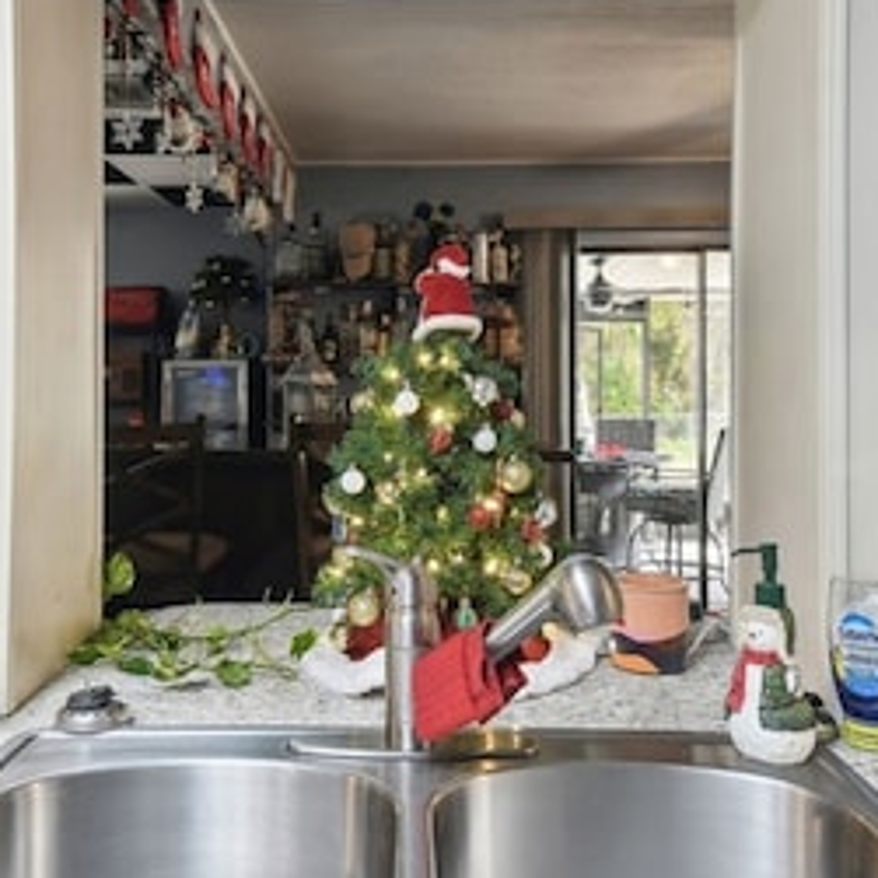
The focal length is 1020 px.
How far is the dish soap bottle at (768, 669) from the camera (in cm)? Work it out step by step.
Edge pixels: (744, 550), (809, 761)
Actual span: about 22.4 cm
Span in the image = sqrt((809 - 744)^2 + (761 - 550)^2) = 221 px
Distance from the camera = focal length * actual span / span in the image = 1020 * 22.4 / 221 = 103.4 cm
